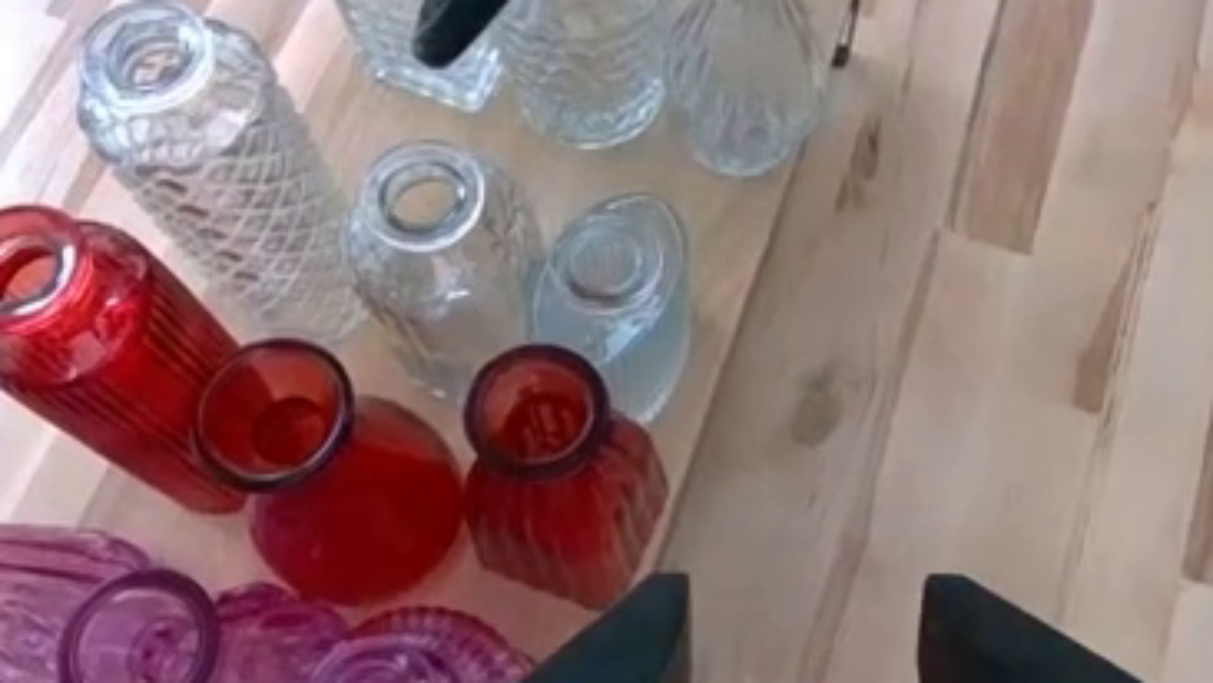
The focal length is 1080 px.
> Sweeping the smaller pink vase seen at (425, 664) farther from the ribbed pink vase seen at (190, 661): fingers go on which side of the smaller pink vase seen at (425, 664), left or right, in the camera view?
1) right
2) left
2)
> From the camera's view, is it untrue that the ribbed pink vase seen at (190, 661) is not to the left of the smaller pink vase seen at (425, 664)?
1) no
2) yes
2)
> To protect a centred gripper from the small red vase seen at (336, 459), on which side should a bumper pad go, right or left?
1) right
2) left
2)
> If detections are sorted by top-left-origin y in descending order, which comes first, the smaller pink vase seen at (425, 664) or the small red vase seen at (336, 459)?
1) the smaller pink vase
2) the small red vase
1)
